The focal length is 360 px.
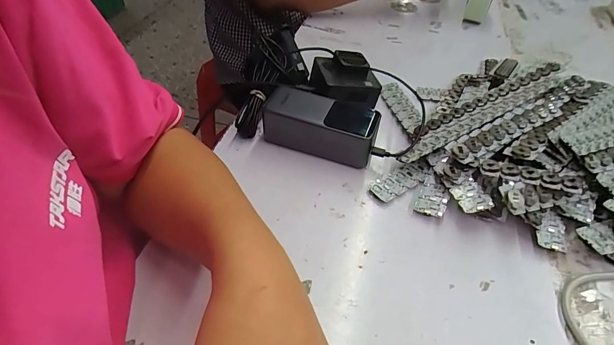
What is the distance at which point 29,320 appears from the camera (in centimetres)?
17.5

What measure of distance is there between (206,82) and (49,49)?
34.97 inches

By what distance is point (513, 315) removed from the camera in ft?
0.978

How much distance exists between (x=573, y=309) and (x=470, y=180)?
0.457ft

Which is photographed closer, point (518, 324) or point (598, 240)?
point (518, 324)

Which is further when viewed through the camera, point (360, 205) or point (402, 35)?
point (402, 35)

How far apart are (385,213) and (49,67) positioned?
0.301 metres

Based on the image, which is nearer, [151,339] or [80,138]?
[80,138]

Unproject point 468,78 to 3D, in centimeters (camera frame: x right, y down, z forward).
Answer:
(22.4, -13.1, 49.9)

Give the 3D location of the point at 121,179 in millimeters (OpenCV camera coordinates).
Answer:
(-152, 6, 294)

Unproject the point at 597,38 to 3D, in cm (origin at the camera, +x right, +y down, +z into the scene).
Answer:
(50.7, -23.3, 62.9)

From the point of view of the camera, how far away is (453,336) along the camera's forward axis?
0.289m

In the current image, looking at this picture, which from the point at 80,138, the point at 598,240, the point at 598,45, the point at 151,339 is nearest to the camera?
the point at 80,138

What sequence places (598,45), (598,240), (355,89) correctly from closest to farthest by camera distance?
(598,240), (355,89), (598,45)

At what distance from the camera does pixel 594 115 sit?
413mm

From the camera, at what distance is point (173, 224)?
282mm

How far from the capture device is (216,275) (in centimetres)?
20.0

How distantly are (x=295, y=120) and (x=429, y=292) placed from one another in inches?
8.52

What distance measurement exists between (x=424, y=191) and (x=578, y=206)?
0.481 ft

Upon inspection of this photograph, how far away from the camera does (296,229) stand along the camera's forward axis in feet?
1.166

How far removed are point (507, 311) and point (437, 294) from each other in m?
0.056

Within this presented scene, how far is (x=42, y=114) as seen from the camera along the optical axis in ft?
0.690

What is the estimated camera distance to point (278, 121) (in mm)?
408
